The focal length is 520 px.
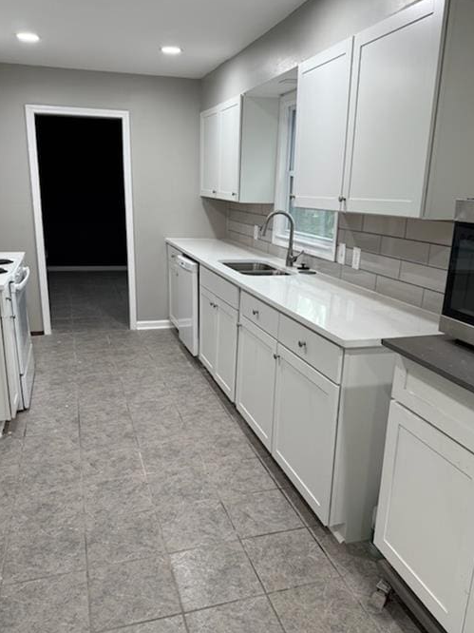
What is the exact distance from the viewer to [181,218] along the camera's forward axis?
521 centimetres

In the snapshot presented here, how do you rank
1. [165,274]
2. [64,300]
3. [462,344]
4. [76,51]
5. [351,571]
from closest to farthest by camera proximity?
[462,344]
[351,571]
[76,51]
[165,274]
[64,300]

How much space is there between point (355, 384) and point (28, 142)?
4006 mm

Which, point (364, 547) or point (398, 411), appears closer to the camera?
point (398, 411)

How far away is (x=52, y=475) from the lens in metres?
2.61

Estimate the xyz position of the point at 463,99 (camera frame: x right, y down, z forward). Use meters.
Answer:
(0.80, -0.77, 1.84)

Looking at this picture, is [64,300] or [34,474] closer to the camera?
[34,474]

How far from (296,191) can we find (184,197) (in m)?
2.50

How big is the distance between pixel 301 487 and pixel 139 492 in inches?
31.0

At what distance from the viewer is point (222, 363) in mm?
3460

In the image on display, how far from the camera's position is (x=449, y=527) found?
4.81 feet

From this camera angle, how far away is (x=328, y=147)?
253cm

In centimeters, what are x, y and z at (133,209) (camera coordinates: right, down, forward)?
(-100, -103, 504)

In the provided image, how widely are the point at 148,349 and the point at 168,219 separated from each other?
1370mm

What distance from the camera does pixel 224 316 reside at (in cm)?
336

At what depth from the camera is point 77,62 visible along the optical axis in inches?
174

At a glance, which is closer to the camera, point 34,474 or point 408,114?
point 408,114

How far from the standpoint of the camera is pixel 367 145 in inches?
87.1

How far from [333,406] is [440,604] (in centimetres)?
72

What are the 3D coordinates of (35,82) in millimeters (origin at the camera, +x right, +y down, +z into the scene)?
(-1767, -2053, 4595)

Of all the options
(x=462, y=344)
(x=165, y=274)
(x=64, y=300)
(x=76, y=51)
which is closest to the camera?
(x=462, y=344)

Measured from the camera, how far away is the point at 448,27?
1.78 meters

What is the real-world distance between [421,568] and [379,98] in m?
1.76
